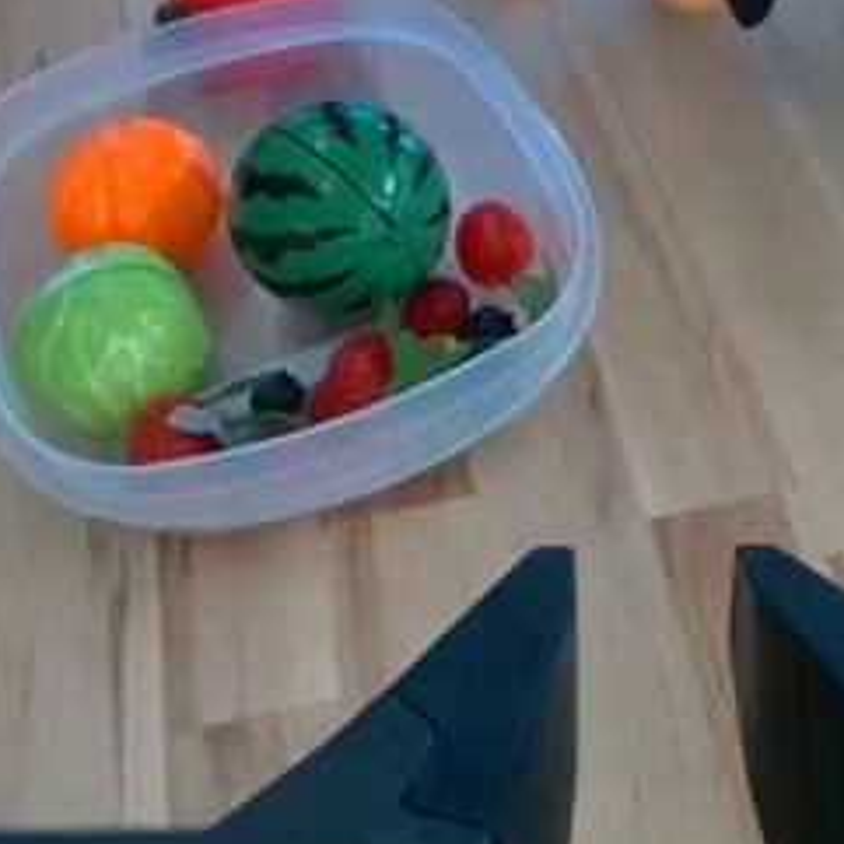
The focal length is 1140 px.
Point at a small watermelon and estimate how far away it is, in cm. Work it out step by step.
Pixel: (341, 208)
Opposite edges: (232, 208), (450, 208)
Apparent size = 450 - 232 = 218 px
True size ≈ 5.9 cm
Depth = focal length × true size / apparent size = 1140 × 5.9 / 218 = 30.9 cm
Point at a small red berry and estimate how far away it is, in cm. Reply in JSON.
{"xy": [436, 313], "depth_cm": 31.6}
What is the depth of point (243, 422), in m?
0.294
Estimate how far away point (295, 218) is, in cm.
30.3
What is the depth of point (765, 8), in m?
0.408
